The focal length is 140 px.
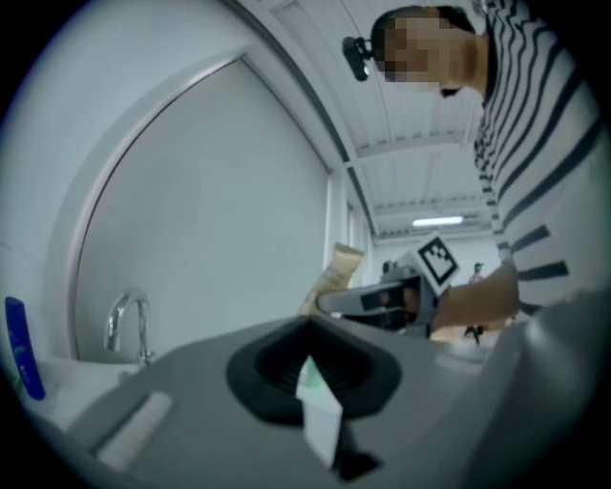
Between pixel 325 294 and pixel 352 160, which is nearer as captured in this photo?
pixel 325 294

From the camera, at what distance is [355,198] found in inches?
91.10

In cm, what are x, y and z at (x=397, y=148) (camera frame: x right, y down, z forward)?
(113.5, -119.5, 141.2)

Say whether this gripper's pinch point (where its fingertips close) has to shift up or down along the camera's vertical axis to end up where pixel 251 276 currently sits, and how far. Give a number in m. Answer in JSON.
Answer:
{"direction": "down", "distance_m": 0.105}

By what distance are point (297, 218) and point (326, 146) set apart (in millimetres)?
1029

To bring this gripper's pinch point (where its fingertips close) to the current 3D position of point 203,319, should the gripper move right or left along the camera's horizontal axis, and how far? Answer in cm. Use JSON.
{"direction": "left", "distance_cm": 40.3}

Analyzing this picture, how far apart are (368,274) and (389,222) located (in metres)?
1.584

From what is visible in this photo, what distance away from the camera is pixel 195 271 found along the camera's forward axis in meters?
0.452

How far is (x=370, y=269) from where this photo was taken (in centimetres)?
316.1

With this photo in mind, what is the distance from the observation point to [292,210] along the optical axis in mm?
1027

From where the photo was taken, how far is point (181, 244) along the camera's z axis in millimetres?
415

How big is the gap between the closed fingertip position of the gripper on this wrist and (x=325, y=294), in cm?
6.3

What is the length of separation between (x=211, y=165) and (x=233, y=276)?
0.500 meters

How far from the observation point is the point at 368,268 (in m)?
2.984

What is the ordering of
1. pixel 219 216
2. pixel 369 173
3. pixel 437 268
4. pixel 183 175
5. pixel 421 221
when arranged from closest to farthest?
pixel 437 268, pixel 183 175, pixel 219 216, pixel 369 173, pixel 421 221

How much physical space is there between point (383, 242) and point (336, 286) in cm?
439.8

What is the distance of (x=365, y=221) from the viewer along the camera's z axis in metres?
3.041

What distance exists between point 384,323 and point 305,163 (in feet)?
4.499

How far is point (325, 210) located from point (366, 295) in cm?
146.7

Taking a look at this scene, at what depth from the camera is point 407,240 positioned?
3.584m

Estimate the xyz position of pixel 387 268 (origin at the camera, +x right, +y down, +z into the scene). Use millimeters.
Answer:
(125, 37, 204)

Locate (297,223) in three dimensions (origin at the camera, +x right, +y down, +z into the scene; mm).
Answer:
(-65, -163, 1069)

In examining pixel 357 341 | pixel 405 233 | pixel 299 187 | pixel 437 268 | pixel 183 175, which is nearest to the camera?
pixel 357 341

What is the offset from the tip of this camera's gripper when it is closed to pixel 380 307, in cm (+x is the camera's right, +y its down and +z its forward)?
(7.6, 1.7, 3.4)

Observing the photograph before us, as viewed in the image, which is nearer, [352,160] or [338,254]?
[338,254]

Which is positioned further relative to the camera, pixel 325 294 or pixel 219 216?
pixel 219 216

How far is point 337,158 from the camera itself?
1.583 metres
